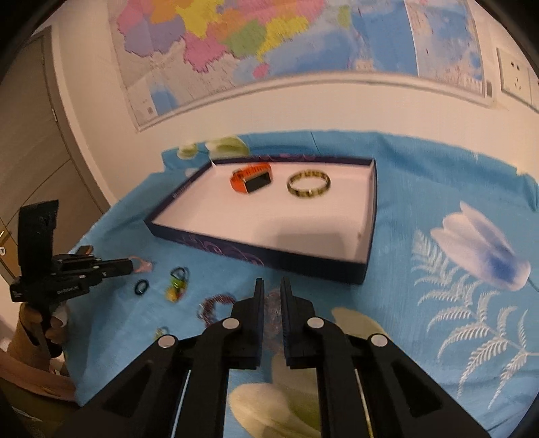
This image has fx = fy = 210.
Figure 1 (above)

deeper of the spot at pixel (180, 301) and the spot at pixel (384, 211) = The spot at pixel (384, 211)
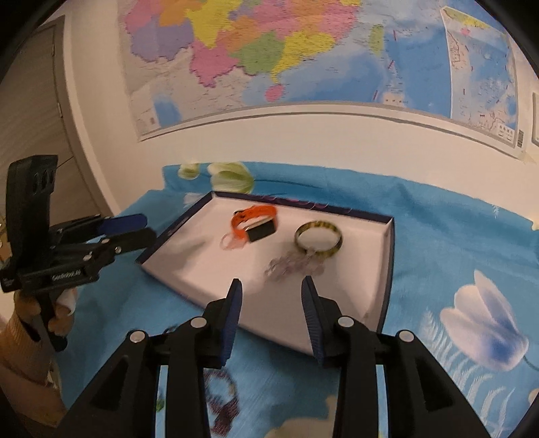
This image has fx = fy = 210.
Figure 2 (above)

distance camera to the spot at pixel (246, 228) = 0.264 m
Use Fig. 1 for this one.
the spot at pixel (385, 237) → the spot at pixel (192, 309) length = 0.207 m
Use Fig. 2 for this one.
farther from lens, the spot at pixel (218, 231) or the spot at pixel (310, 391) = The spot at pixel (218, 231)
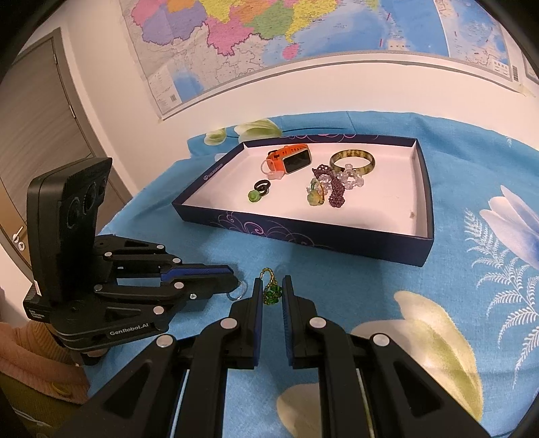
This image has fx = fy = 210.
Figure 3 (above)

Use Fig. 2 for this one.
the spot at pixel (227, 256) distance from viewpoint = 0.265 m
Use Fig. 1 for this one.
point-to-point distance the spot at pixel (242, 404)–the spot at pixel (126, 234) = 0.340 m
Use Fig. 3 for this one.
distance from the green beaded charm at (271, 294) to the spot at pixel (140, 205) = 0.402 m
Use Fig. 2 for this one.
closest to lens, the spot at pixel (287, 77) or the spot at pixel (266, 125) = The spot at pixel (287, 77)
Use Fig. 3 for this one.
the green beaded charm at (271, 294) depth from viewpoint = 0.125 m
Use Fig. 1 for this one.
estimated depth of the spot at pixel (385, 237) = 0.191 m
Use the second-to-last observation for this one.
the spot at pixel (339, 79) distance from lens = 0.222 m
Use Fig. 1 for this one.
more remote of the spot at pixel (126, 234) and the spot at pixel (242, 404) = The spot at pixel (126, 234)
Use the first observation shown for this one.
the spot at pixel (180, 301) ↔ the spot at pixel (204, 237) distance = 0.072 m
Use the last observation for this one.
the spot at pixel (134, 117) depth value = 0.620 m
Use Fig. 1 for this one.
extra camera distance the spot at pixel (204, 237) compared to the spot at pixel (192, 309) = 0.030 m
